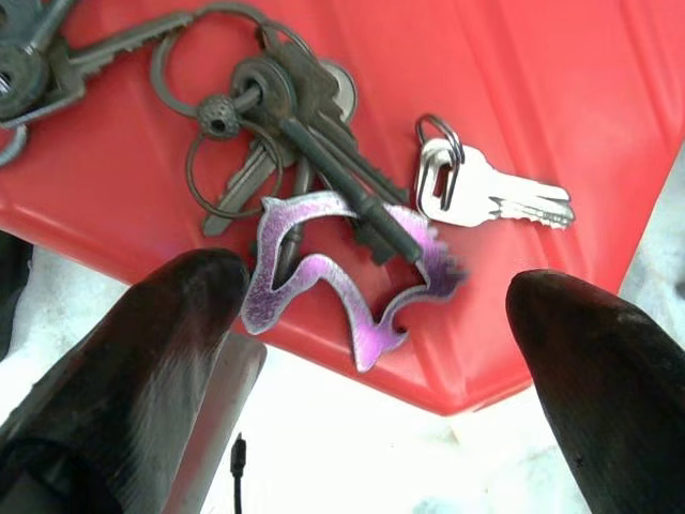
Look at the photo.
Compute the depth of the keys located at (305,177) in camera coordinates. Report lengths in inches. About 4 in.
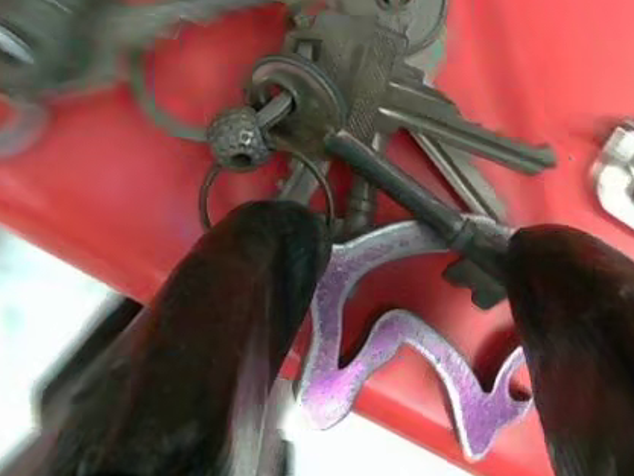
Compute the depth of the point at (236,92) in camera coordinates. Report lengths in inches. About 4 in.
